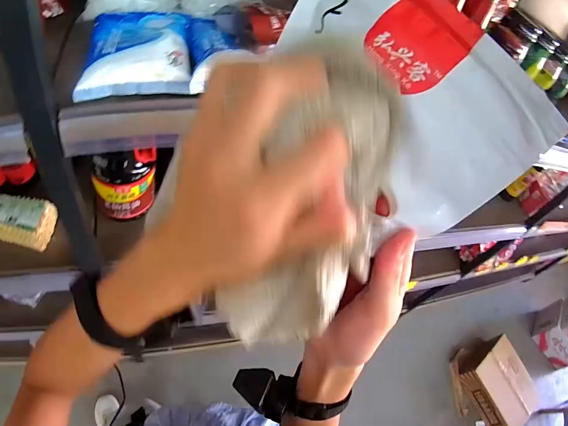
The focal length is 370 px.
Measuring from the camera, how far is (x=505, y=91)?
0.13 m

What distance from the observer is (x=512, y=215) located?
3.440 feet

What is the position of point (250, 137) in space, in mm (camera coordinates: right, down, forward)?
(-12, -29, 137)

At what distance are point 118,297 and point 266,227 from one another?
0.384ft

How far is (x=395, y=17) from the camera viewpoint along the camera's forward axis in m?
0.15

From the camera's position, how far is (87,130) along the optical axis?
32.2cm

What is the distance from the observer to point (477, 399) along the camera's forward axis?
4.767 ft

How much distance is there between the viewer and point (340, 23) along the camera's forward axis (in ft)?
0.57

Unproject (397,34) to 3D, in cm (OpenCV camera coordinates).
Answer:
(5.5, -8.6, 15.6)

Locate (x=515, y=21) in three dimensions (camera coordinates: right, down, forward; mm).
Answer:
(513, -434, 607)

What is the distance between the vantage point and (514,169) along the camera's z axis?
0.14 meters

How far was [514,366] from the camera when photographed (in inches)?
59.74

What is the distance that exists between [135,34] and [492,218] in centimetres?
110.9

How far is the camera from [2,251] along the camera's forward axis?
636mm
